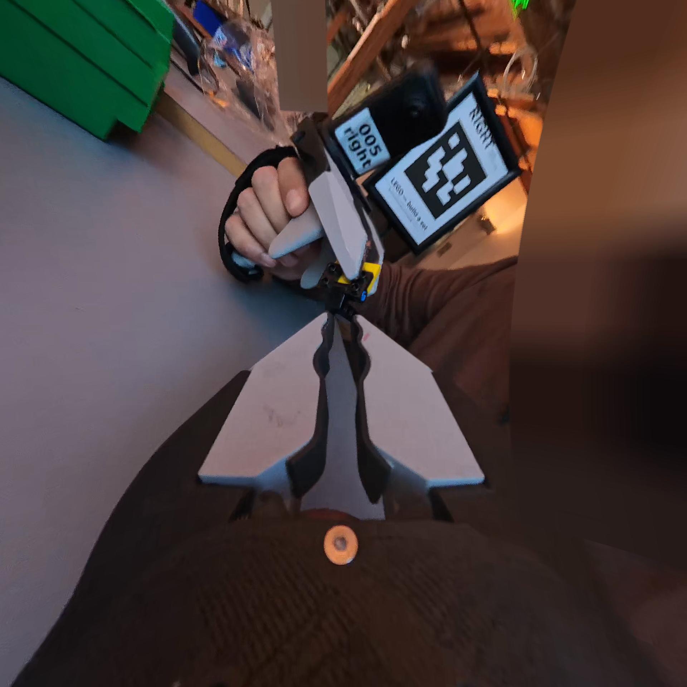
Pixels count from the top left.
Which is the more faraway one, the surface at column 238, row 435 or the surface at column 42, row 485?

the surface at column 42, row 485

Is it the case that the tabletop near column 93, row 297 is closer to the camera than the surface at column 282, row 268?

yep

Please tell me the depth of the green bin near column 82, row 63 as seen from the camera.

21.4cm

